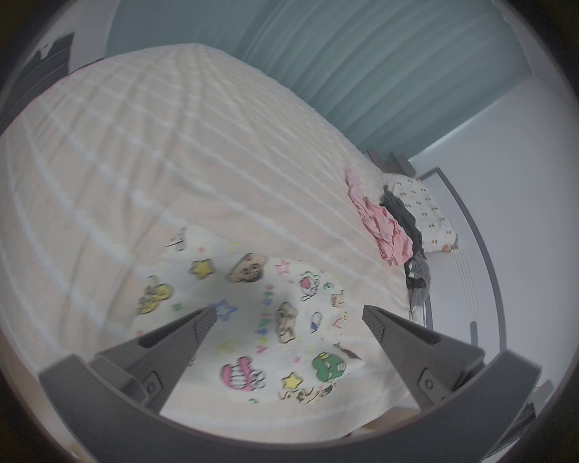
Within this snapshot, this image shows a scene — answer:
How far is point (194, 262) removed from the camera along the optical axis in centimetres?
14.6

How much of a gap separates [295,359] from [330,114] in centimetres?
149.8

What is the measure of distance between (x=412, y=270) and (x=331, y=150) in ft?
2.197

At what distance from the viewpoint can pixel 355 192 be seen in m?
0.534

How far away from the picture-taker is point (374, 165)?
1052mm

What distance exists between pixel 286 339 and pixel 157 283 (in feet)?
0.499

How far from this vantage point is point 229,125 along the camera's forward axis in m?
0.326

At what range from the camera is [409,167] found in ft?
3.915

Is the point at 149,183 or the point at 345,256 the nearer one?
the point at 149,183

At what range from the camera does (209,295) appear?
138 mm

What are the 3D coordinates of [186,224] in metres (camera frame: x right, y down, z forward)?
(-0.143, -0.010, 0.194)

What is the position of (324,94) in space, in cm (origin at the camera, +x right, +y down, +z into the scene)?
(27.2, -106.6, 95.4)

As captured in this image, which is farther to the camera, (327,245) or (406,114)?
(406,114)

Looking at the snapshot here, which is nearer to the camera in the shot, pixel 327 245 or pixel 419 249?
pixel 327 245

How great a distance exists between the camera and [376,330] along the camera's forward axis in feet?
0.248

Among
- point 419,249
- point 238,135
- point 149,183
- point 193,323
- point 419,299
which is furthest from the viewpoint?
point 419,249

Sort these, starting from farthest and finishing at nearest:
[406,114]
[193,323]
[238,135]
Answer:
[406,114] > [238,135] > [193,323]

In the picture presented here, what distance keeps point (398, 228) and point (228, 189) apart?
562 mm

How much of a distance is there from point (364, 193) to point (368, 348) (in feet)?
1.928

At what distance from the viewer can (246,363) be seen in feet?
0.402

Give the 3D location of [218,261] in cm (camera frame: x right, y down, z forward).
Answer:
(-7.8, 3.2, 16.1)

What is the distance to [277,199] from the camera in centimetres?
31.7

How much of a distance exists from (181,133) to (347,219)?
47.2cm
